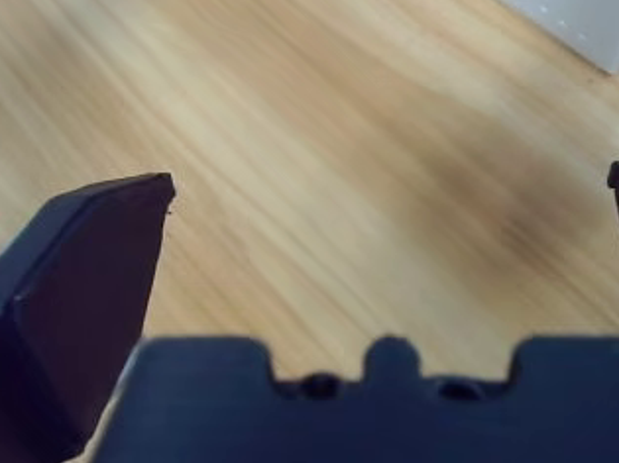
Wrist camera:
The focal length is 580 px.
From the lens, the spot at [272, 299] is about 31.5 cm away.
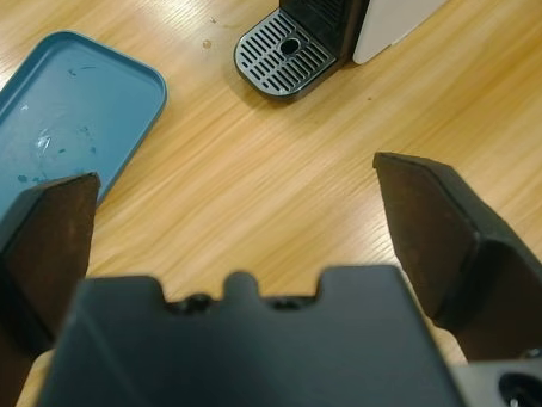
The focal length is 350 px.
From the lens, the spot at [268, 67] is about 34.0 cm away.
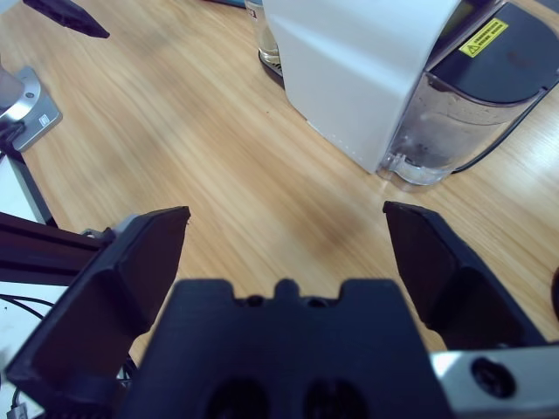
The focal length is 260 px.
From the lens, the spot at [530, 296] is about 28.2 cm away.
